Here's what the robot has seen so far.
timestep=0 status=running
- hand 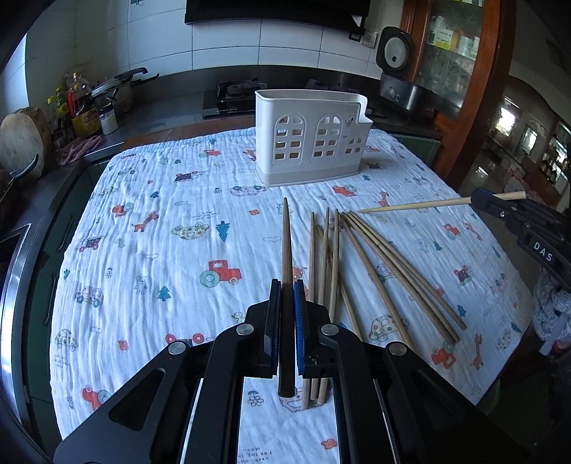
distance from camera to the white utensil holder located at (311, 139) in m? 0.303
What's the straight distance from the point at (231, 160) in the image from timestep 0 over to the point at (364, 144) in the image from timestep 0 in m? 0.248
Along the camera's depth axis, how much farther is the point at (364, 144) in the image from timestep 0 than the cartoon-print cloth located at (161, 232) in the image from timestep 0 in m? 0.094
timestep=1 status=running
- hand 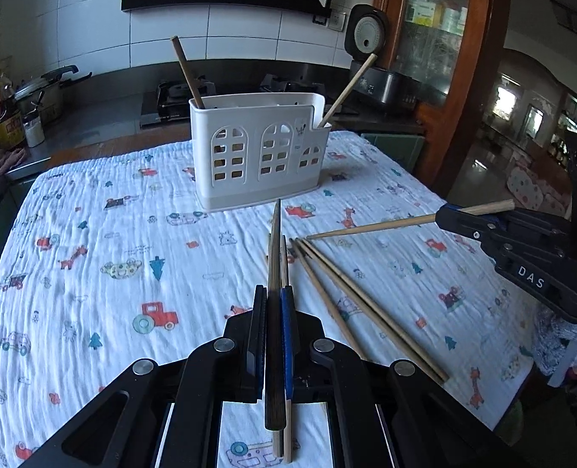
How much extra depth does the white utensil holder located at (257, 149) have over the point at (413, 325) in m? 0.058
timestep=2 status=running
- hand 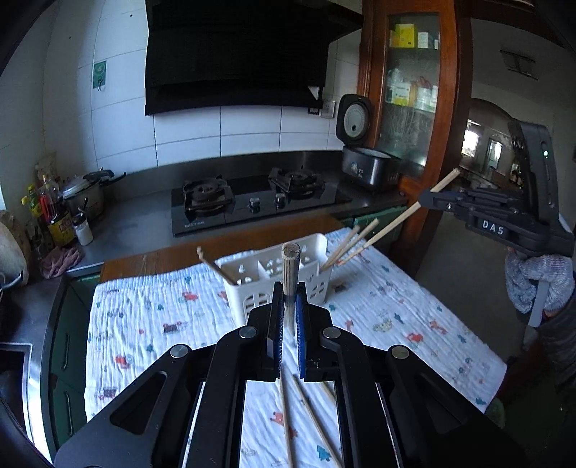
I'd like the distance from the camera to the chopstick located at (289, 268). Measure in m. 0.102
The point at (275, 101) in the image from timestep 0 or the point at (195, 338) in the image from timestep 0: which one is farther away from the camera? point at (275, 101) in the image from timestep 0
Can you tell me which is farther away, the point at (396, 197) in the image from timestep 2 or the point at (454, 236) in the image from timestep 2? point at (454, 236) in the image from timestep 2
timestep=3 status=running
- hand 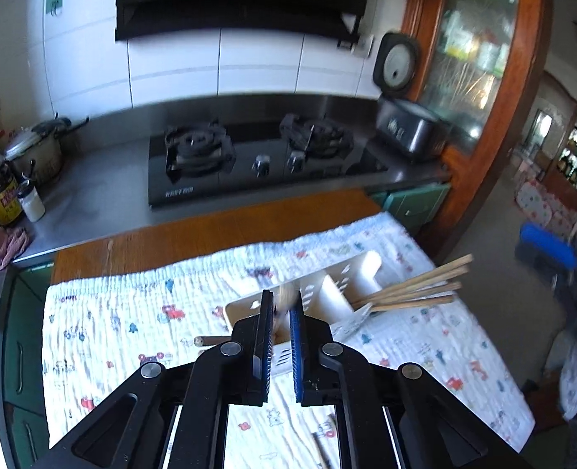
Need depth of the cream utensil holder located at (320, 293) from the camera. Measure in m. 0.322
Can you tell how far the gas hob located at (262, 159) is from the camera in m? 0.691
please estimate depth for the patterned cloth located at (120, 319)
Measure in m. 0.338
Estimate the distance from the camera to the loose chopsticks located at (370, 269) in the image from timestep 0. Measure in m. 0.244
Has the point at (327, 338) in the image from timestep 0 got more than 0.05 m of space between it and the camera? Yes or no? yes
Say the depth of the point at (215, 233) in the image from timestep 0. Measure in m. 0.269
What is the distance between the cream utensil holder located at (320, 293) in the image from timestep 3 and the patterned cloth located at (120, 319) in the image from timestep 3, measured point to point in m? 0.320
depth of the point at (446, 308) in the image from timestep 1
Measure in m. 0.271
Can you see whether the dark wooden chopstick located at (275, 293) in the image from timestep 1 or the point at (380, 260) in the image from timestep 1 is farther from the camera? point at (380, 260) in the image from timestep 1
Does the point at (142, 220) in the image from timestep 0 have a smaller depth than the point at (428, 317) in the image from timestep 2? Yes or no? yes
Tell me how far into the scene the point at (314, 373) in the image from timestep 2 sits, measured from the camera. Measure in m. 0.068
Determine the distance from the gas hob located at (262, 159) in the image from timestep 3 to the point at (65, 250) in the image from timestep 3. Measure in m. 0.561
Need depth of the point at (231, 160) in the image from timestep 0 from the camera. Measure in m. 0.394
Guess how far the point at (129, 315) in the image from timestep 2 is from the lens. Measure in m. 0.363
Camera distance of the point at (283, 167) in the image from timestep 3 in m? 0.733
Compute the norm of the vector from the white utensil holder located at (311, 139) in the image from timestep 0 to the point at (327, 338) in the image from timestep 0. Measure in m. 0.288
